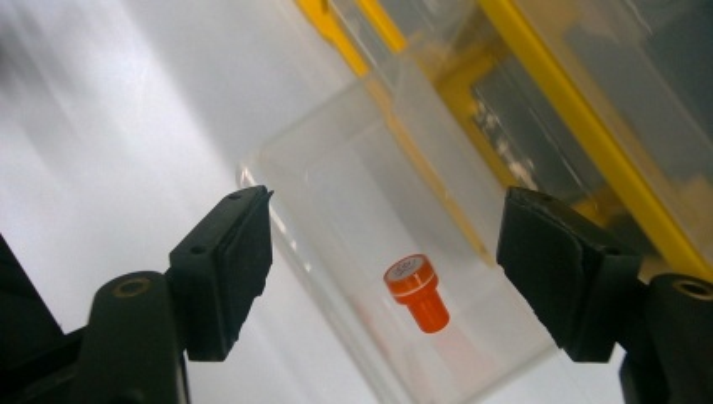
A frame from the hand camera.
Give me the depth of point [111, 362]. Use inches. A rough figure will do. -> 2 inches
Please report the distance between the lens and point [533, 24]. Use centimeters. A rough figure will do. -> 12 centimeters
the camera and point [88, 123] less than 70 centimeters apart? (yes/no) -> Yes
